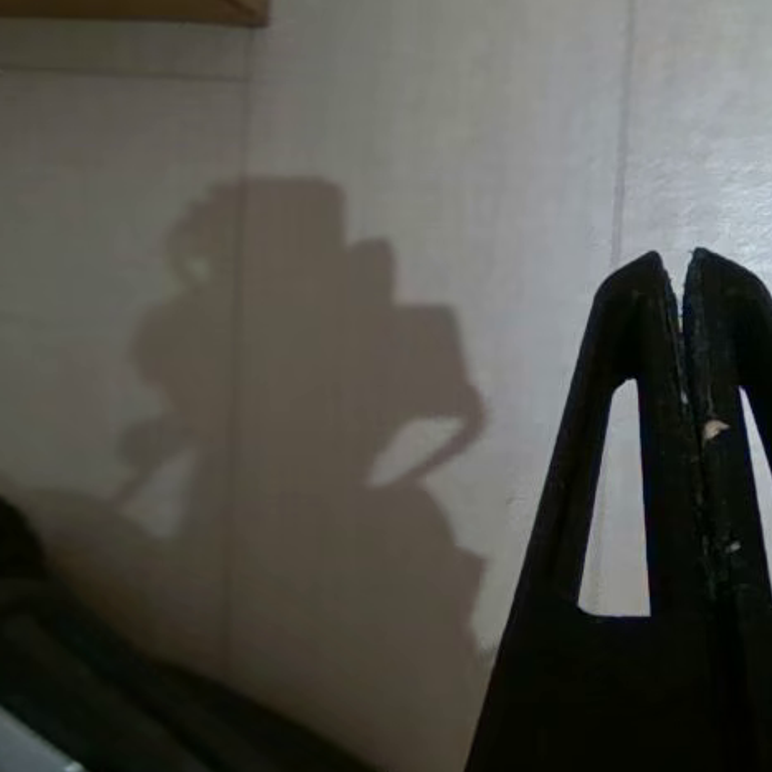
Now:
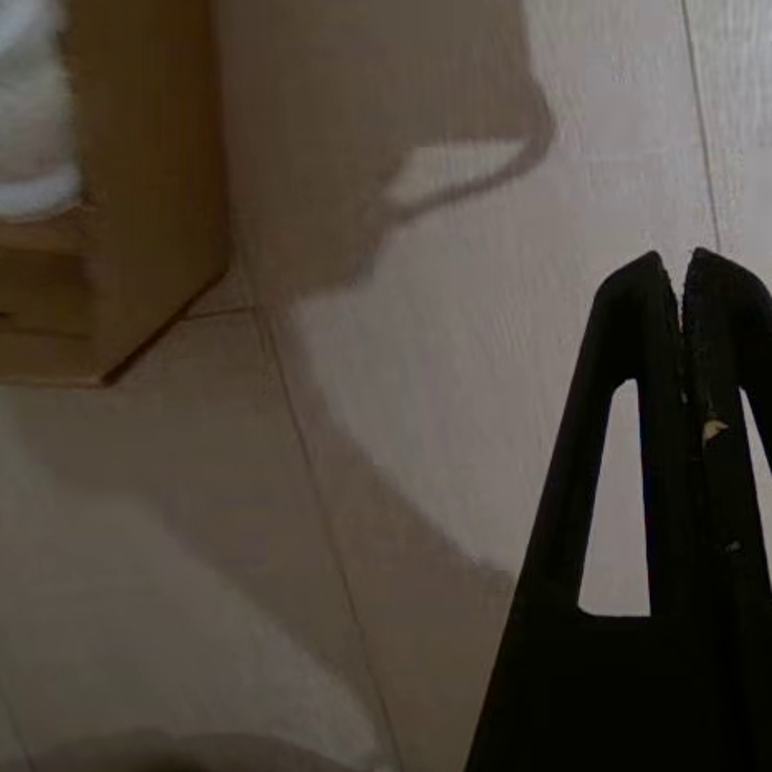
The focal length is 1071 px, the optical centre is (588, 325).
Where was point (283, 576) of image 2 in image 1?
[182, 336]
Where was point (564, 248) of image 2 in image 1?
[504, 89]
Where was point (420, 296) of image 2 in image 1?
[380, 103]
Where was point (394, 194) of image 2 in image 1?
[383, 15]
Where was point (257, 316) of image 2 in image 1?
[241, 90]
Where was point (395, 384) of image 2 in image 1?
[337, 175]
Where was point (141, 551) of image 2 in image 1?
[64, 283]
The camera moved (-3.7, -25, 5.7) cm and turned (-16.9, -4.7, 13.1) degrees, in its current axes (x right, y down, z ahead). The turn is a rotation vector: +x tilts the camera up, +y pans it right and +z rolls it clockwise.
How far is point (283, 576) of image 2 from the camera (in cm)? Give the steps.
Same point in image 1: (182, 336)
Lens distortion: small
Without the rotation = (182, 336) rotated by (16.9, 4.7, -13.1) degrees = (246, 103)
Disparity in y = 103 - 576 = -473 px
Pixels from centre = 103 - 325 = -222 px
Depth = (focal length * move down - pixels from centre * move ahead) / disparity = (1071 * (-25) - (-222) * 5.7) / (-473) = (-26775 - (-1265.4)) / (-473) = -25509.6 / (-473) = 53.9 cm
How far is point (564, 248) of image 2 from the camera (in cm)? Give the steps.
Same point in image 1: (504, 89)
Lens distortion: small
Without the rotation = (504, 89) rotated by (16.9, 4.7, -13.1) degrees = (491, -252)
Disparity in y = -252 - 248 = -500 px
Pixels from centre = -252 - 325 = -577 px
Depth = (focal length * move down - pixels from centre * move ahead) / disparity = (1071 * (-25) - (-577) * 5.7) / (-500) = (-26775 - (-3288.9)) / (-500) = -23486.1 / (-500) = 47.0 cm
